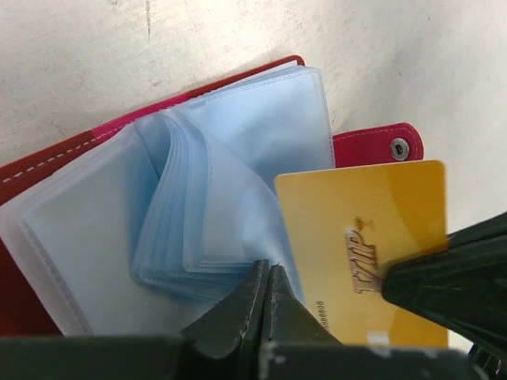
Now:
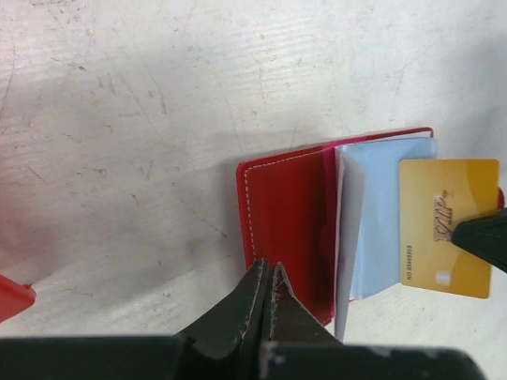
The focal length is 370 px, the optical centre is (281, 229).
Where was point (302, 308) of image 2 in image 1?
on the gripper
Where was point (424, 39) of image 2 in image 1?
out of view
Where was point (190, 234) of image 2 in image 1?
out of view
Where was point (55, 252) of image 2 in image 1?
out of view
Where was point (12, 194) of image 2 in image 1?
out of view
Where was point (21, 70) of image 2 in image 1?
out of view
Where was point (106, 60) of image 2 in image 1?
out of view
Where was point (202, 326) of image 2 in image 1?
on the gripper
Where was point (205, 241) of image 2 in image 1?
out of view
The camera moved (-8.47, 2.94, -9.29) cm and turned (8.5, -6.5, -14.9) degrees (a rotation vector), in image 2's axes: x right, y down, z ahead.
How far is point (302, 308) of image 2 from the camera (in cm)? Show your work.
In image 1: it moves with the camera, so can't triangulate
Depth by eye ≈ 9.7 cm
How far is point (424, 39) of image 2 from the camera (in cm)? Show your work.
In image 1: out of view, so can't triangulate
Depth by eye ≈ 22.8 cm
